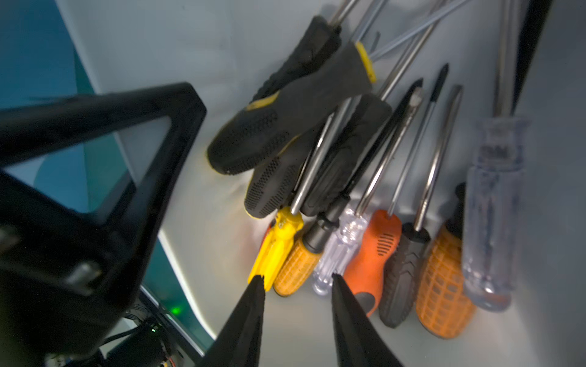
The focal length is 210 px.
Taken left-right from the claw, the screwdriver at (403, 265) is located 6 cm to the right.
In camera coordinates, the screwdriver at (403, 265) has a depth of 12 cm.
